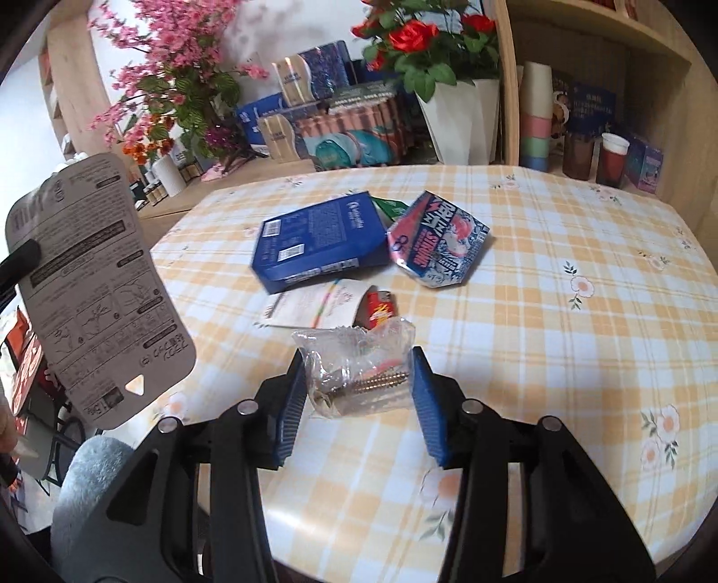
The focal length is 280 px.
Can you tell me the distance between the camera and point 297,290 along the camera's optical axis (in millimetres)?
286

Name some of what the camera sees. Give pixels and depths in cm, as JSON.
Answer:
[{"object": "checked tablecloth", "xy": [561, 340], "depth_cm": 19.2}, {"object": "red lighter", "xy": [379, 310], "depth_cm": 24.9}, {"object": "blue box", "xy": [314, 241], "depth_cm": 29.7}, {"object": "white paper slip", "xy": [314, 307], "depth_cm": 26.0}]

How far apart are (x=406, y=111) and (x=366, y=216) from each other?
1.353ft

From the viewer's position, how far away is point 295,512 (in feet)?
0.48

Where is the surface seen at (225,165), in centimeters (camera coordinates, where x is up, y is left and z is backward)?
(47.9, 52.7, -92.1)

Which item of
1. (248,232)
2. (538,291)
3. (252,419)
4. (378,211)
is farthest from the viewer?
(248,232)

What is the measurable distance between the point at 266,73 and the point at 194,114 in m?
0.37

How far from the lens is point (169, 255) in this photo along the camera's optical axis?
1.573 feet

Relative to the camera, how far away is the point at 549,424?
0.201 ft

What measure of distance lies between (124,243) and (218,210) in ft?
1.64

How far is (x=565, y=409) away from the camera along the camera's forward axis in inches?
5.98

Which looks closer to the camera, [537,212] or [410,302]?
[410,302]

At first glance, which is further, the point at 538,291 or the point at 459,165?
the point at 459,165

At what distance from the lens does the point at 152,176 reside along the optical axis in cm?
119.5

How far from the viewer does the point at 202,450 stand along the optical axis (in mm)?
61

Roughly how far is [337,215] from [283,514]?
0.31 metres

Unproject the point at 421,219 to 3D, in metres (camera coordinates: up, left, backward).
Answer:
(0.071, -0.064, -0.279)

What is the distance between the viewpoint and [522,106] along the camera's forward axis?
353 millimetres
